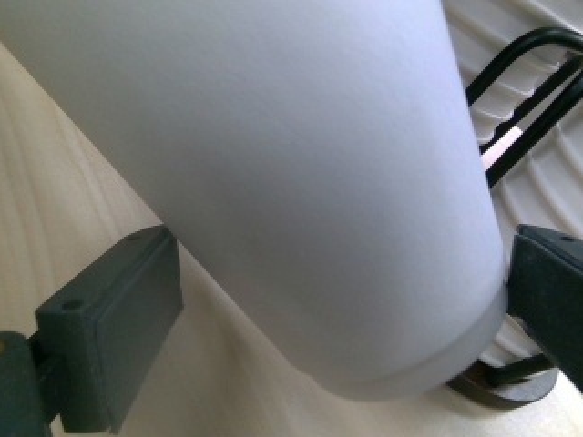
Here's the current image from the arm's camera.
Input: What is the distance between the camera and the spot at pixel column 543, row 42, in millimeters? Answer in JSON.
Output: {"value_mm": 145}
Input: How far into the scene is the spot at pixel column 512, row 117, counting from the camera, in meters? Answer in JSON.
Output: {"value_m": 0.173}
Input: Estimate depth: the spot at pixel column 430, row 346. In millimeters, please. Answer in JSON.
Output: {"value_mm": 79}
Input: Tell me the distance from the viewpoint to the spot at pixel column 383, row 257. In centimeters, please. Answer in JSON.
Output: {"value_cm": 6.7}
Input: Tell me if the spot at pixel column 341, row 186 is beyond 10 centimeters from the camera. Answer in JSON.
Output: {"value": false}
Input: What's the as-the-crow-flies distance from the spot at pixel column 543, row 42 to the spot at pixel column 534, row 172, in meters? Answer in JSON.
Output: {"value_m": 0.049}
